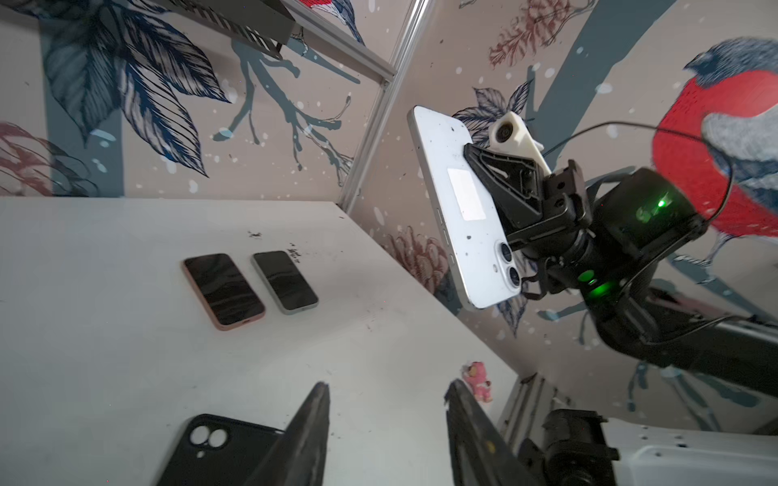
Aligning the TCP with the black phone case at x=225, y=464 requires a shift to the left.
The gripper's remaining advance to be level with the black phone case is 0.09 metres.
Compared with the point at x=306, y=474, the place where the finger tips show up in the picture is higher.
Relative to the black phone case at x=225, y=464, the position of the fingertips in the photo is higher.
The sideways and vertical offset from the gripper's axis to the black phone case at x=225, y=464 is 0.16 metres left and 0.23 metres down.
